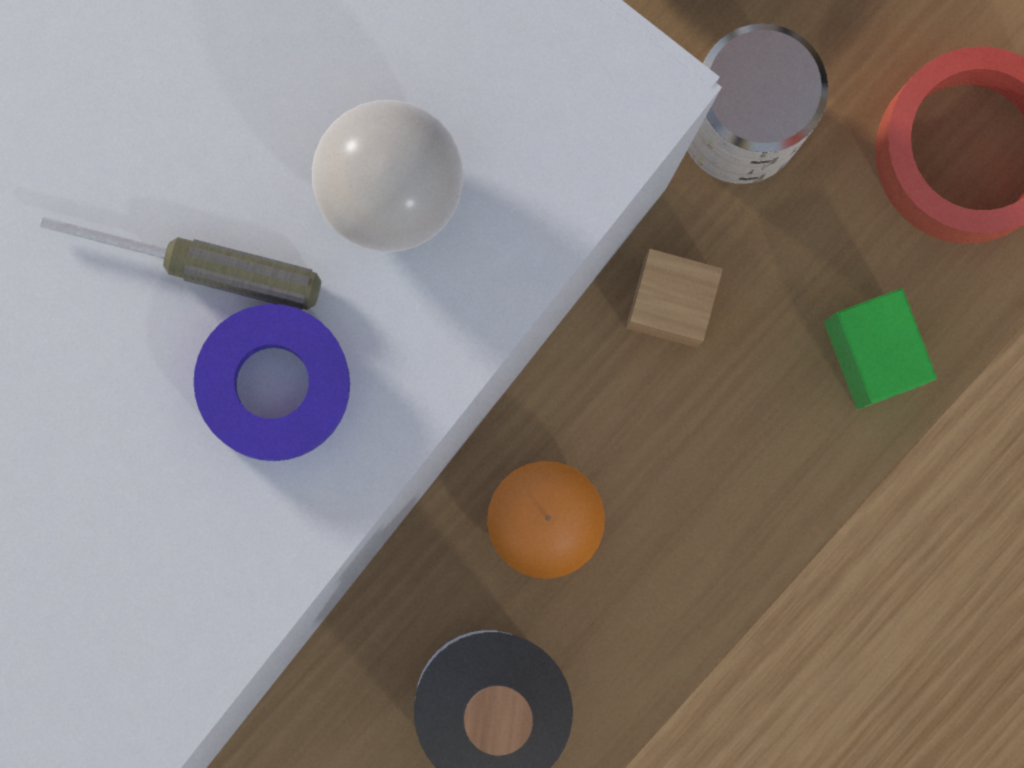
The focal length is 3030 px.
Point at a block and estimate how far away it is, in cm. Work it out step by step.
Pixel: (674, 298)
Endpoints: (663, 338), (685, 259)
Size in pixels = sqrt((685 - 663)^2 + (338 - 259)^2) = 82 px
Actual size: about 4.4 cm
Distance from the camera = focal length * actual size / size in pixels = 3030 * 4.4 / 82 = 162.6 cm
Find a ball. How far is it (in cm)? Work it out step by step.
Pixel: (387, 175)
Endpoints: (387, 100), (387, 251)
Size in pixels = 251 - 100 = 151 px
Actual size: about 6.4 cm
Distance from the camera = focal length * actual size / size in pixels = 3030 * 6.4 / 151 = 128.4 cm
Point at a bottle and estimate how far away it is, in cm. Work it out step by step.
Pixel: (492, 704)
Endpoints: (415, 698), (571, 698)
Size in pixels = 571 - 415 = 156 px
Actual size: about 7.4 cm
Distance from the camera = focal length * actual size / size in pixels = 3030 * 7.4 / 156 = 143.7 cm
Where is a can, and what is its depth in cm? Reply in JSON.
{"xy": [759, 103], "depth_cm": 153.1}
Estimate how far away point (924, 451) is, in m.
2.518
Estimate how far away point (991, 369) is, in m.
2.524
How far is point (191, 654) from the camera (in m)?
1.305
